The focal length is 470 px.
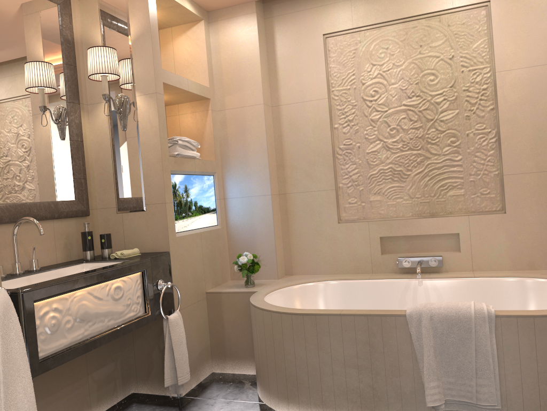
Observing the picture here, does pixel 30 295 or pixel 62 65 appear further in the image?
pixel 62 65

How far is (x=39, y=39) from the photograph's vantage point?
2.57 meters

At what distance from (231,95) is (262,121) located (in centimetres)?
31

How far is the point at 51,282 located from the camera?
189cm

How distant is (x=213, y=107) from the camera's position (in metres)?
3.41

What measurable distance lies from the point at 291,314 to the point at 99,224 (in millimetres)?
1362

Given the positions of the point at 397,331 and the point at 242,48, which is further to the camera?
the point at 242,48

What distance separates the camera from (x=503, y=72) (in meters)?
2.93

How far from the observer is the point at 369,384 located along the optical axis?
2237 mm

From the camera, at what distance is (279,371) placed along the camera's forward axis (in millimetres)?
2446

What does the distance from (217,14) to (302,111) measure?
0.93m

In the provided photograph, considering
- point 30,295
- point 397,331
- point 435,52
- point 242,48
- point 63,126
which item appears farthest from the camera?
point 242,48

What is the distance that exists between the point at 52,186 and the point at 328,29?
2065mm

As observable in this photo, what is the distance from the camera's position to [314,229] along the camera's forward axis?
339 centimetres

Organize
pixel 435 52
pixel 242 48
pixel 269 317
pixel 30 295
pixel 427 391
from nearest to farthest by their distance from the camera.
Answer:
pixel 30 295 < pixel 427 391 < pixel 269 317 < pixel 435 52 < pixel 242 48

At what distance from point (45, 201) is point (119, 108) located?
69cm

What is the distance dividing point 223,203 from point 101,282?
1416 mm

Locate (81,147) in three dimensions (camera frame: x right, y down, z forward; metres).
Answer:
(-1.13, -0.34, 2.78)

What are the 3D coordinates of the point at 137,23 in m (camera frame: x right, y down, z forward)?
(-0.80, -1.06, 2.77)

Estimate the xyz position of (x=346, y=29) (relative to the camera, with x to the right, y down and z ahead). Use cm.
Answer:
(50, -121, 326)

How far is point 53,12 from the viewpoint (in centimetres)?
268

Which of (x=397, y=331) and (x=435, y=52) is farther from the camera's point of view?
(x=435, y=52)

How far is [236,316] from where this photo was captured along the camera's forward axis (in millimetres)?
3049
